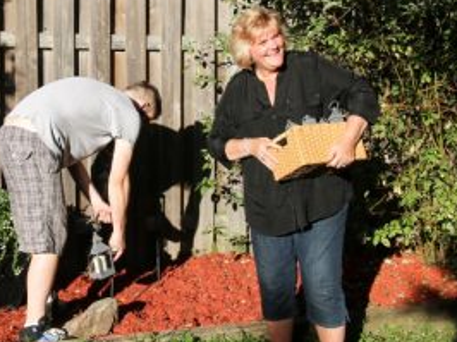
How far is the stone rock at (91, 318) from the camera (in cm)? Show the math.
Edges: (67, 336), (117, 300)
Actual size ≈ 33.0 cm
Size in the image = √((117 - 67)² + (336 - 300)²) = 62 px
Focal length ≈ 800 px
Depth = focal length · actual size / size in the image = 800 · 33.0 / 62 = 425.8 cm
